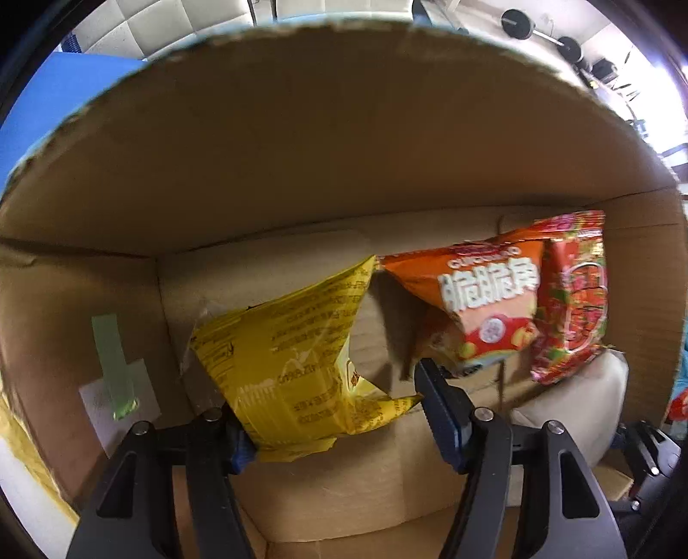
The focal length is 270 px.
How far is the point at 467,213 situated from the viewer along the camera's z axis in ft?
0.45

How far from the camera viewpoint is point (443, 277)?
3.66 inches

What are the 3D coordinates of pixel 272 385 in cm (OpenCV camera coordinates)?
(-2.0, 2.5, 6.7)

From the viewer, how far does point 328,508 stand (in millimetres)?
141

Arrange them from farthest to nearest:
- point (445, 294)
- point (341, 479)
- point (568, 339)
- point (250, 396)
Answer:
point (341, 479) > point (568, 339) > point (445, 294) > point (250, 396)

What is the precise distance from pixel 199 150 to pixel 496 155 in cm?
9.1

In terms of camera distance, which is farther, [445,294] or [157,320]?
[157,320]

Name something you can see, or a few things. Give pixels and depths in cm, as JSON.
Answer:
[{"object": "orange bag", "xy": [477, 301], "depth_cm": 8.9}, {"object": "red bag", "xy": [572, 296], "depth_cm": 11.1}, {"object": "cardboard box", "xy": [300, 142], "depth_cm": 5.4}, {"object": "yellow snack bag", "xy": [297, 357], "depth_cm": 6.9}]

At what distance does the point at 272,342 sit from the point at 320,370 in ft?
0.05

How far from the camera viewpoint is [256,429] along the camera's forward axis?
0.229 feet

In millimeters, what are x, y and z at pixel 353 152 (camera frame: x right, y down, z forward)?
(2, -39, 66)

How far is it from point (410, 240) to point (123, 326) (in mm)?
150

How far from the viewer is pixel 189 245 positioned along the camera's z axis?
0.11 m

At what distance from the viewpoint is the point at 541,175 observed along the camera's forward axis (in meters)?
0.09

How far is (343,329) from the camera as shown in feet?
0.24

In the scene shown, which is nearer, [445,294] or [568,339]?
[445,294]

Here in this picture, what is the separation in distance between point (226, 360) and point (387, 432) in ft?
0.37

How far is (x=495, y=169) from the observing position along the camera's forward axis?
0.277ft
